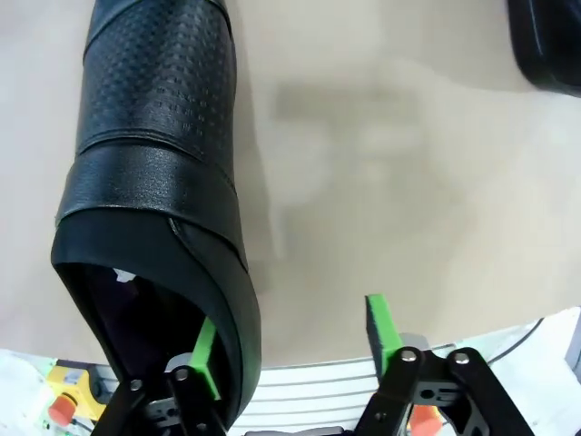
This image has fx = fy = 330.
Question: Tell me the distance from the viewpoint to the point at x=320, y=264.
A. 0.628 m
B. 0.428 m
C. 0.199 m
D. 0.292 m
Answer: C

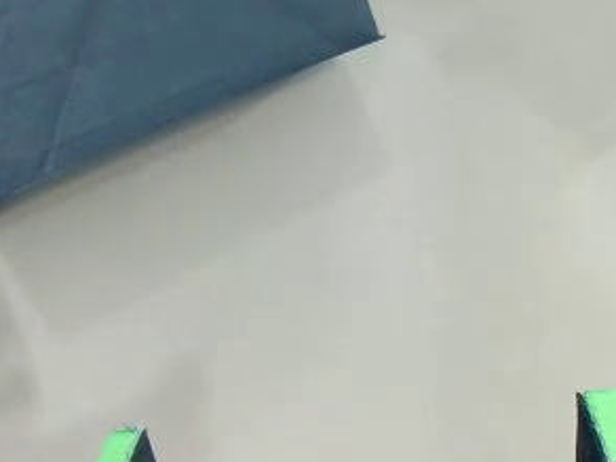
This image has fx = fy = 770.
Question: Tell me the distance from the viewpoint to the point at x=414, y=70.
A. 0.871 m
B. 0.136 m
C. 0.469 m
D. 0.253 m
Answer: C

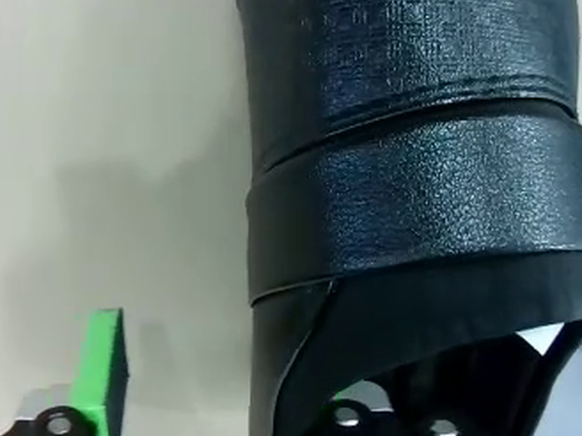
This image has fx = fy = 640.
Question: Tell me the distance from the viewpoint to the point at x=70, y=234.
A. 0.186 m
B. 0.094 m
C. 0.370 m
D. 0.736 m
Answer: A

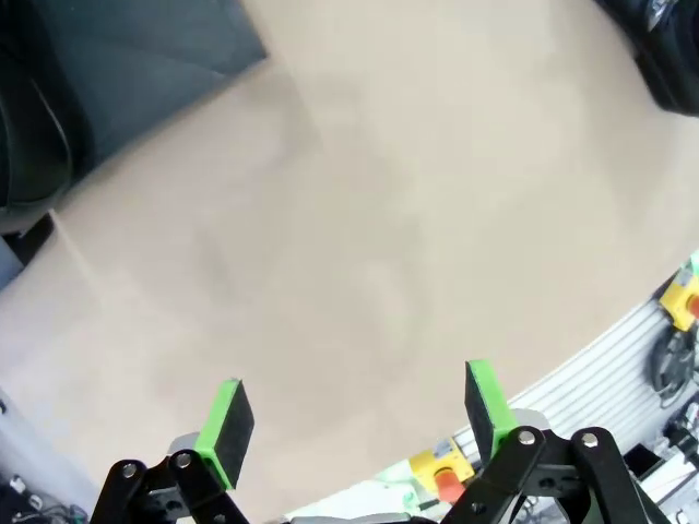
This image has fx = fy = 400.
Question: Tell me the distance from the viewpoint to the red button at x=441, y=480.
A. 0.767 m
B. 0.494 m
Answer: B

